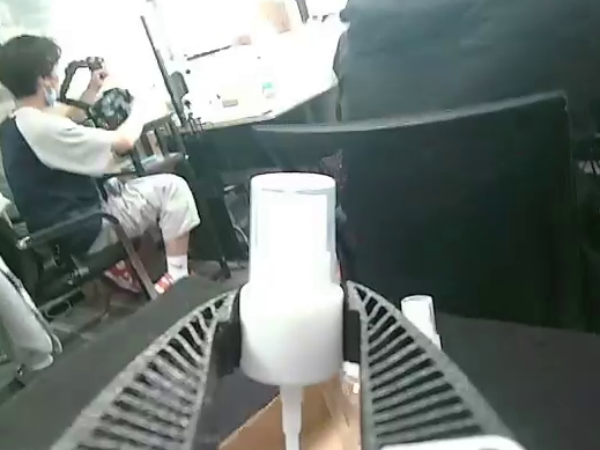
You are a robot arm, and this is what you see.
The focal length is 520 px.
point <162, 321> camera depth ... 65.4cm.
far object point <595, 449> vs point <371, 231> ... Point <371, 231>.
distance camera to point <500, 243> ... 61.5cm.
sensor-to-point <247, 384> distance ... 49.9cm.
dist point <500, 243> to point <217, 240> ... 160.6cm.
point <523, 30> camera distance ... 58.0cm.
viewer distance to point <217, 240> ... 211.7cm.
